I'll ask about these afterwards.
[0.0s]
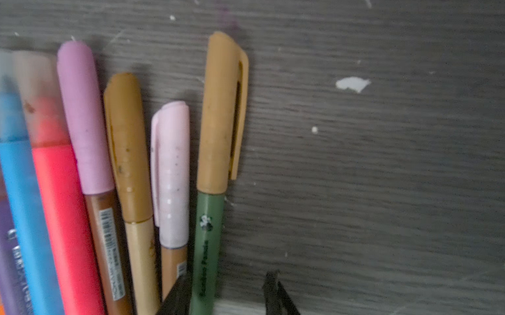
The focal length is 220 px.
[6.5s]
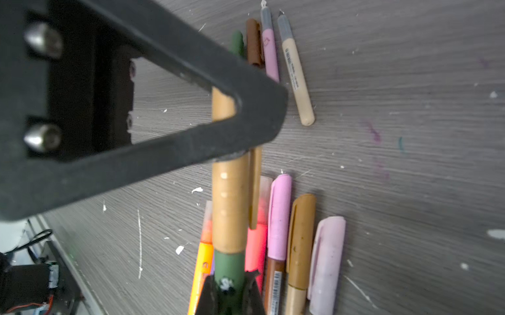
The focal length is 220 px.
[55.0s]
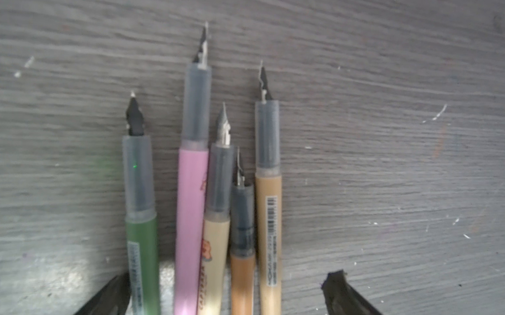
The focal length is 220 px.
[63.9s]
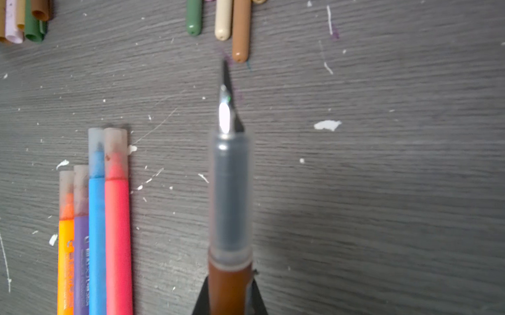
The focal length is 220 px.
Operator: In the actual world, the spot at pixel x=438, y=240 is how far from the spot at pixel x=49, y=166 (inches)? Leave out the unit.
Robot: 10.9
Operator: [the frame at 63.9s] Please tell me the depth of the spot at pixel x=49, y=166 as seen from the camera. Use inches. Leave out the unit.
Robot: 7.1
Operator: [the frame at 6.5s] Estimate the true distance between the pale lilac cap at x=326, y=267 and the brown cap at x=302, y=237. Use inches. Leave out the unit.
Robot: 0.8
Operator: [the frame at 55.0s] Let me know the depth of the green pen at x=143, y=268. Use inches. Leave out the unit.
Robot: 3.3
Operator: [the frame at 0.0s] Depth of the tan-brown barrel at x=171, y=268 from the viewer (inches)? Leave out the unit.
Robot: 3.7
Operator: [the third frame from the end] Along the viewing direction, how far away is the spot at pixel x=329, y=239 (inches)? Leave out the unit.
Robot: 5.6
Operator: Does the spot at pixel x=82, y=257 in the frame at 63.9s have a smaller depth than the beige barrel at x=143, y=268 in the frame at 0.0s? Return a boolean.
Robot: false
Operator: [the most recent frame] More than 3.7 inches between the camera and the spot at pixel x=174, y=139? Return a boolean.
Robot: true
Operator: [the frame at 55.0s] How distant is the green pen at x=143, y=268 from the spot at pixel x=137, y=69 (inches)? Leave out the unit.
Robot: 2.9
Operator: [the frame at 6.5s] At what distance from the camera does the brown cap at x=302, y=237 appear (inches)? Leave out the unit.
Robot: 6.0
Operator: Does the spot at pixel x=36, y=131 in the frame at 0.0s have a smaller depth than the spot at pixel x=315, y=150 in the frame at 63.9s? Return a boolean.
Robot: true
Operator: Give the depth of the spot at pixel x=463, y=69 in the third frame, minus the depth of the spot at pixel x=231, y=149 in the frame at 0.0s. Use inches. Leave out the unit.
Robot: 1.9
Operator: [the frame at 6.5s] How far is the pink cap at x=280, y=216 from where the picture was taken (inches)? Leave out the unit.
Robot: 6.5
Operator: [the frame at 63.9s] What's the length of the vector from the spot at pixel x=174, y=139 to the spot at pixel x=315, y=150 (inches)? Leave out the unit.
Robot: 3.6
